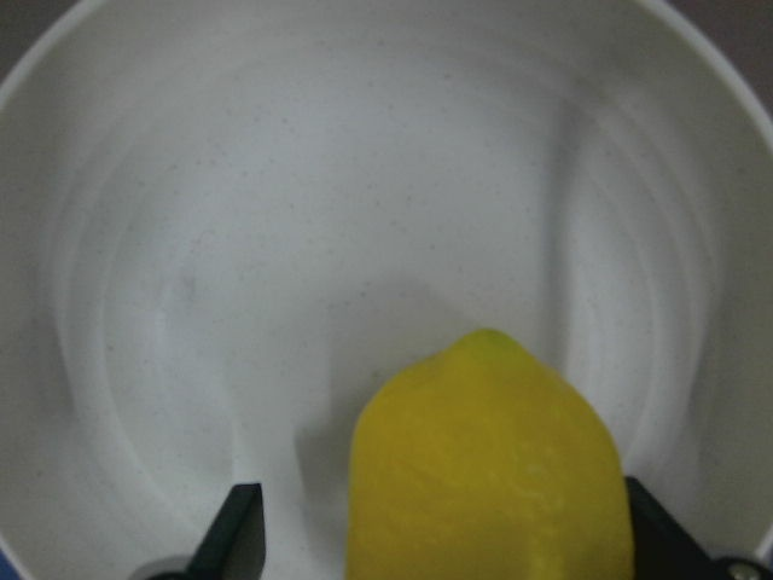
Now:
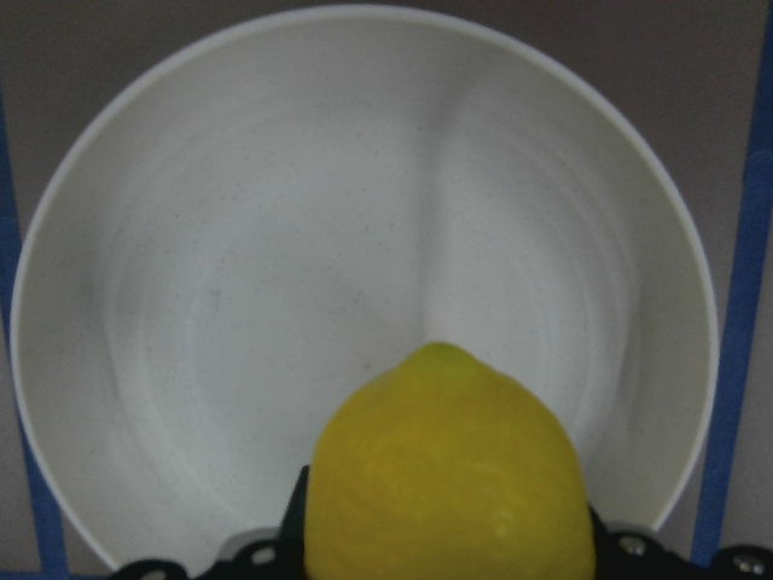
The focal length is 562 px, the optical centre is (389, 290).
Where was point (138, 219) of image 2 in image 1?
[92, 187]
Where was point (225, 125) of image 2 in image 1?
[199, 67]
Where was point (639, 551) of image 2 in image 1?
on the gripper
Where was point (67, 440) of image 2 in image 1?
[6, 459]
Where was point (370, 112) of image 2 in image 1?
[384, 54]
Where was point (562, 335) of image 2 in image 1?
[618, 340]
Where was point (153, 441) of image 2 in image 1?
[116, 459]
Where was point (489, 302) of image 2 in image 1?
[529, 298]
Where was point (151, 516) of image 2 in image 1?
[112, 549]
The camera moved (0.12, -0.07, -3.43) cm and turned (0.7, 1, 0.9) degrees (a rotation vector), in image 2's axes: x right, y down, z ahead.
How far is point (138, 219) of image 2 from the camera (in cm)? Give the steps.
In image 1: (92, 187)
Lens distortion: small
With the camera's turn undone = (92, 187) rotated by (-0.7, -1, -0.9) degrees = (78, 198)
Shift in x = 78 - 138 = -60 px
Pixels from centre = 78 - 389 = -311 px
Depth = (focal length * move right - pixels from centre * move ahead) / shift = (562 * 0.12 - (-311) * (-3.43)) / (-60) = (67.44 - 1066.73) / (-60) = -999.29 / (-60) = 16.7 cm
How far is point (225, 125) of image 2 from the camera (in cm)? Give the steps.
In image 1: (199, 67)
Lens distortion: small
With the camera's turn undone = (199, 67) rotated by (-0.7, -1, -0.9) degrees = (185, 77)
Shift in y = 77 - 125 = -48 px
Pixels from centre = 77 - 290 = -213 px
Depth = (focal length * move down - pixels from centre * move ahead) / shift = (562 * (-0.07) - (-213) * (-3.43)) / (-48) = (-39.34 - 730.59) / (-48) = -769.93 / (-48) = 16.0 cm
